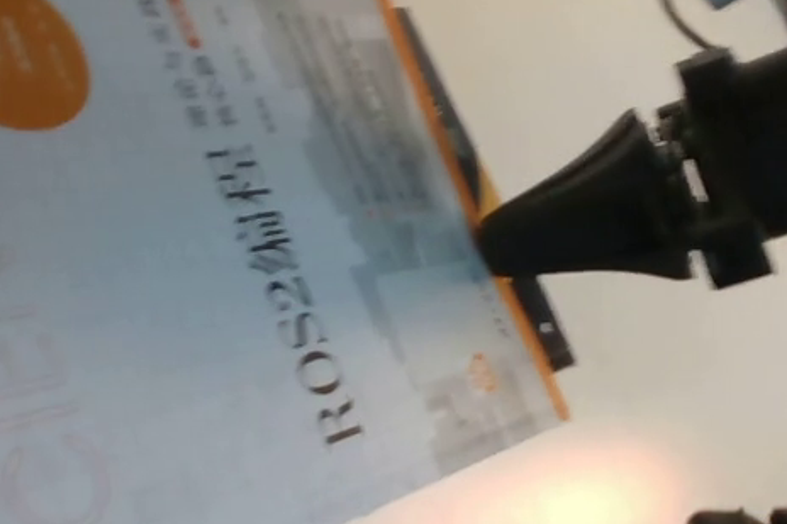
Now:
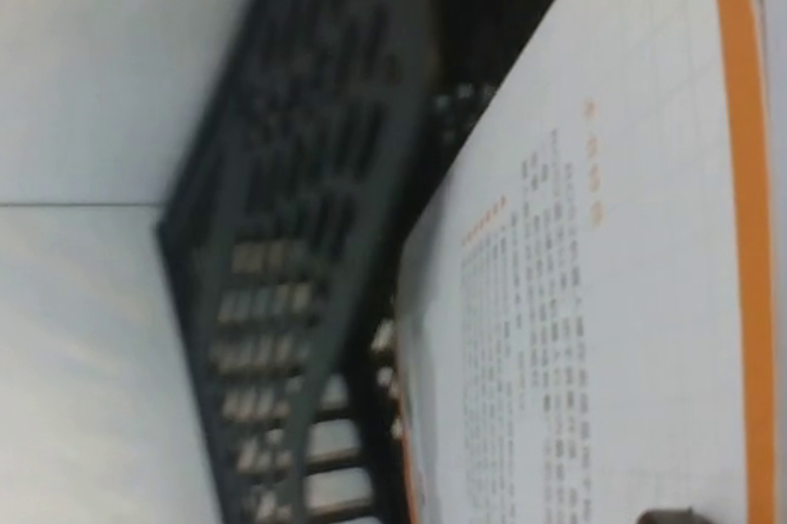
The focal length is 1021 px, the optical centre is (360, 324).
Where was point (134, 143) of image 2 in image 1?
out of view
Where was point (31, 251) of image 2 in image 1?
out of view
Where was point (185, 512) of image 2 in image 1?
out of view
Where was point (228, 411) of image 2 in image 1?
out of view
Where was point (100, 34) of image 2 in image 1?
out of view
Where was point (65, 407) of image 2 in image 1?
out of view
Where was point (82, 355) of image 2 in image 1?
out of view
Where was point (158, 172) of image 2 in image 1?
out of view
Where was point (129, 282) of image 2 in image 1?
out of view
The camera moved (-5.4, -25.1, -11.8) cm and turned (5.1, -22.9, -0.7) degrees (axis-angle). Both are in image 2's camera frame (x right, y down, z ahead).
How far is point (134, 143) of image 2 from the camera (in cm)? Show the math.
Same point in image 1: out of view, so can't triangulate
Depth ~ 45.3 cm
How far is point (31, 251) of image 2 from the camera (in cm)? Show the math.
Same point in image 1: out of view, so can't triangulate
Depth ~ 50.3 cm
